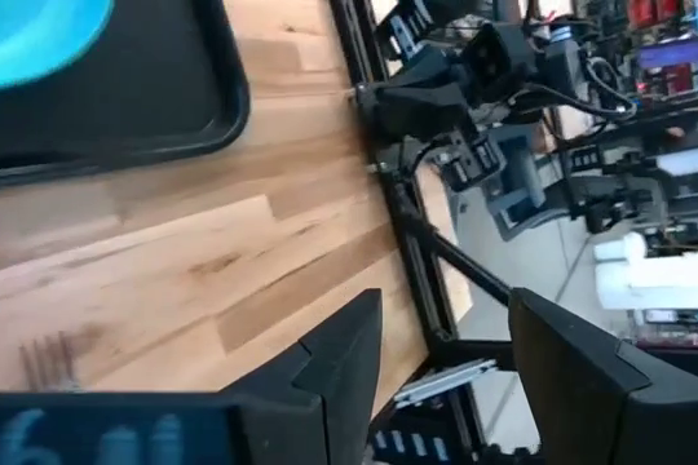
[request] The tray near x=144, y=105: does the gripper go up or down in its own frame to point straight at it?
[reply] Up
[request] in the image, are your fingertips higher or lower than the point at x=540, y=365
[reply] Higher
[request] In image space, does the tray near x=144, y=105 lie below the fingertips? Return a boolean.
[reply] False
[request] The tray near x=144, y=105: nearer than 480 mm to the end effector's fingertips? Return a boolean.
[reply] True
